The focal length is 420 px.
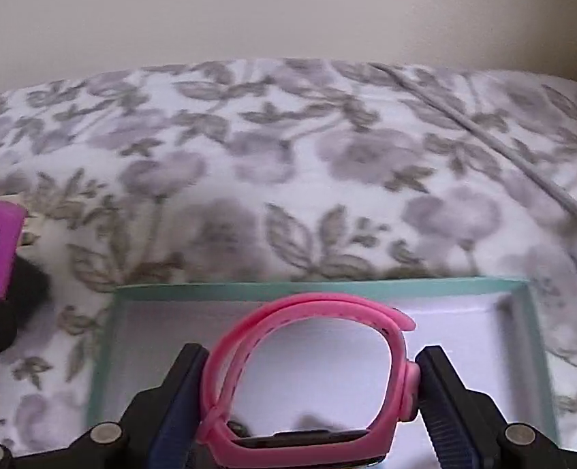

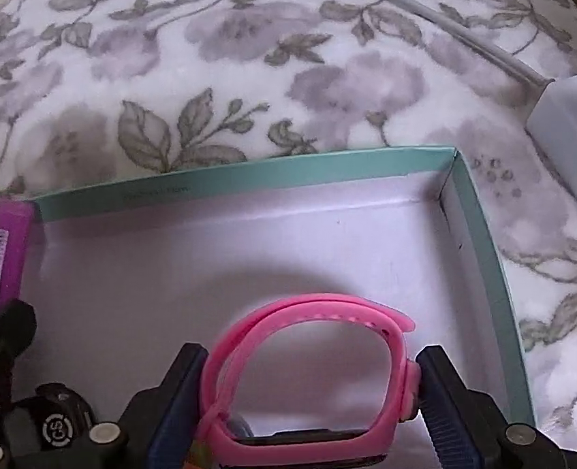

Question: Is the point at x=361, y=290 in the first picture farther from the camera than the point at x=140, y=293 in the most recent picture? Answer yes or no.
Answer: yes

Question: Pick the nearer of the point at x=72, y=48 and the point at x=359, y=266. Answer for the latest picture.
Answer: the point at x=359, y=266

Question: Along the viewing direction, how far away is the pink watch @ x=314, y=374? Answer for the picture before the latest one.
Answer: roughly 209 millimeters

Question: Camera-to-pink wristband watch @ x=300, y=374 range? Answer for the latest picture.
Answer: roughly 138 millimeters

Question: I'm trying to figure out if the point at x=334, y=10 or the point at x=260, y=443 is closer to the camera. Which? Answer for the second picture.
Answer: the point at x=260, y=443

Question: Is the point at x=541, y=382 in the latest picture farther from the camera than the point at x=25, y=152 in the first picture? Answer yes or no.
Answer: no

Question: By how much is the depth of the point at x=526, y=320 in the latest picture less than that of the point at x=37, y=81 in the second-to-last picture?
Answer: 299 millimeters

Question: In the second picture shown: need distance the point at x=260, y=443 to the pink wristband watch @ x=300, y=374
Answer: roughly 46 millimeters

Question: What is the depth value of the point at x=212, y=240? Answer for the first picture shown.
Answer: roughly 267 millimeters

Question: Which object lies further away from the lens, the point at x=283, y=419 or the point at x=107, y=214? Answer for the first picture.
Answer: the point at x=107, y=214

